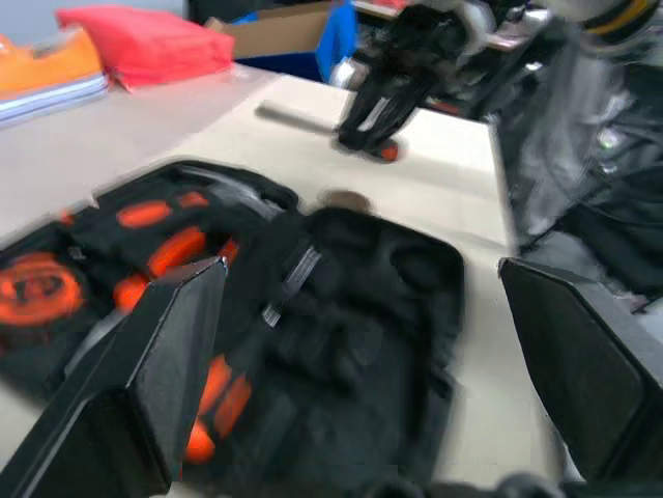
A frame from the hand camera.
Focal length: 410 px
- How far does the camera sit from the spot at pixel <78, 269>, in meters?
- 0.259m
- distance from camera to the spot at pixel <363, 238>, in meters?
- 0.347m
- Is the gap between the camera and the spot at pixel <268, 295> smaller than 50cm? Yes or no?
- yes
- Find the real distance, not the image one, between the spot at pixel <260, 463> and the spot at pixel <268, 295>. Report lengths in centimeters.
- 10.6cm
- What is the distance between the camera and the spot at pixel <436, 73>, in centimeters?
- 29.9cm
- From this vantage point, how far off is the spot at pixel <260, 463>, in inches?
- 7.3in
